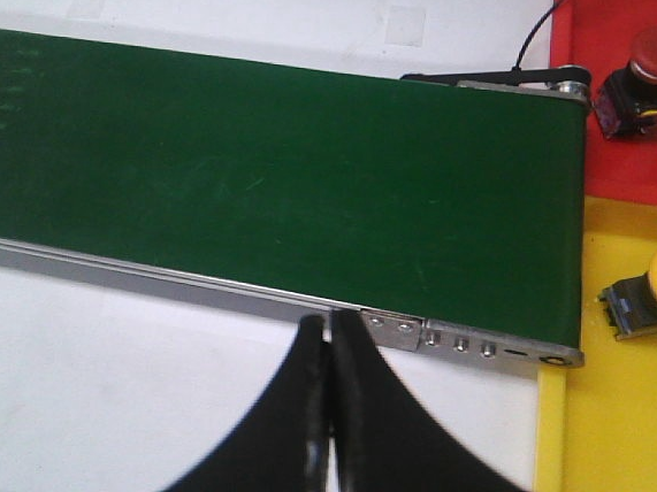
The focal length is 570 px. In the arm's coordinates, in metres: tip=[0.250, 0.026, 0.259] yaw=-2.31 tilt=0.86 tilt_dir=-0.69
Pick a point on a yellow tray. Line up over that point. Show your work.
Yellow tray: pixel (617, 416)
Spot straight below the gripper: (365, 459)
Offset right in the image ≈ 0.146 m
Offset up in the image ≈ 0.019 m
Image right, in the arm's axes = (cos(yaw), sin(yaw)) = (cos(-2.31), sin(-2.31)) = (-0.674, -0.739)
Image up, in the arm's axes = (-sin(yaw), cos(yaw)) = (0.739, -0.674)
Move = offset right × image right + offset up × image up = 0.146 × (-0.674, -0.739) + 0.019 × (0.739, -0.674) = (-0.084, -0.121) m
Goal = tip + move = (0.250, 0.026) + (-0.084, -0.121) = (0.166, -0.095) m
Distance to move = √((-0.084)² + (-0.121)²) = 0.147 m
Already lined up (within 0.02 m)? 0.147 ≥ 0.02, so no
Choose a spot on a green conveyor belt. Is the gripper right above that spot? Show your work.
Green conveyor belt: pixel (410, 198)
Spot straight below the gripper: (365, 459)
Offset right in the image ≈ 0.034 m
Offset up in the image ≈ 0.129 m
Image right, in the arm's axes = (cos(yaw), sin(yaw)) = (cos(-2.31), sin(-2.31)) = (-0.674, -0.739)
Image up, in the arm's axes = (-sin(yaw), cos(yaw)) = (0.739, -0.674)
Move = offset right × image right + offset up × image up = 0.034 × (-0.674, -0.739) + 0.129 × (0.739, -0.674) = (0.072, -0.112) m
Goal = tip + move = (0.250, 0.026) + (0.072, -0.112) = (0.322, -0.086) m
Distance to move = √(0.072² + (-0.112)²) = 0.133 m
Lined up (within 0.02 m)? 0.133 ≥ 0.02, so no
